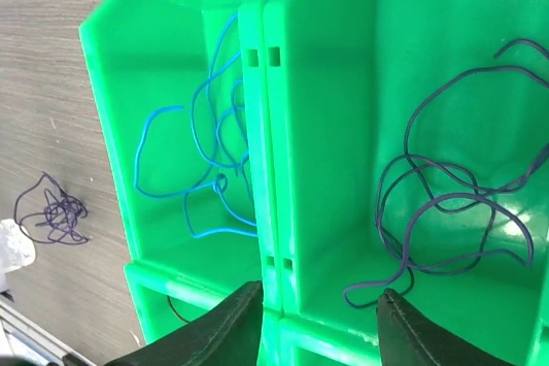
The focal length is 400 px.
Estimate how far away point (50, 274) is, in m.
0.526
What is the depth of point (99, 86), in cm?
21.4
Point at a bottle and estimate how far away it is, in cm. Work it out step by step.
Position in the image: (13, 248)
Edges: (15, 224), (15, 269)
Size in pixels = 269 - 224 = 45 px
Actual size ≈ 5.9 cm
Depth = focal length · actual size / size in pixels = 400 · 5.9 / 45 = 52.4 cm
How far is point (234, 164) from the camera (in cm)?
26.5
